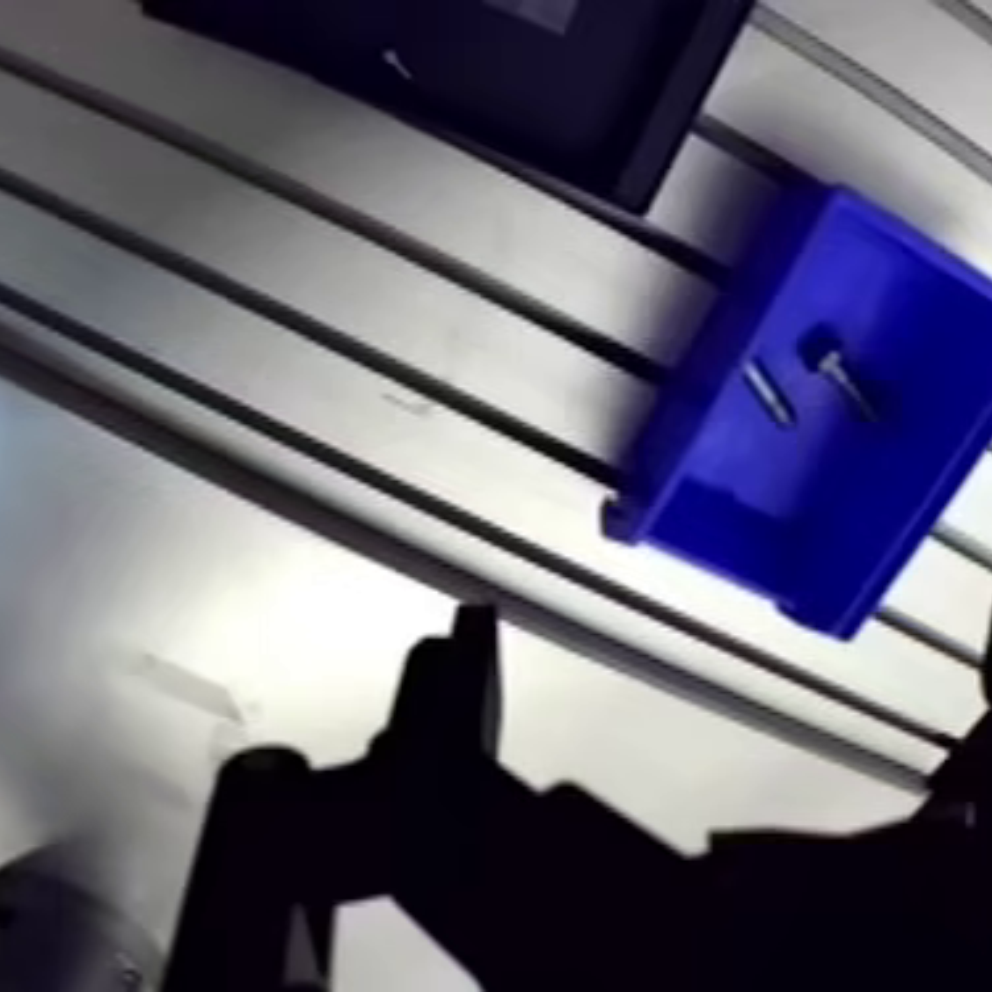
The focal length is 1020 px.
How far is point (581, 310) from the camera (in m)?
0.41
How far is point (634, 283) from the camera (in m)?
0.40
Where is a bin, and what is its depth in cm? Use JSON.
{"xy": [724, 528], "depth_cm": 43.1}
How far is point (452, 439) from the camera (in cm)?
43.4
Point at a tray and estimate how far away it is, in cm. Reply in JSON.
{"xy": [510, 54], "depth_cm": 35.6}
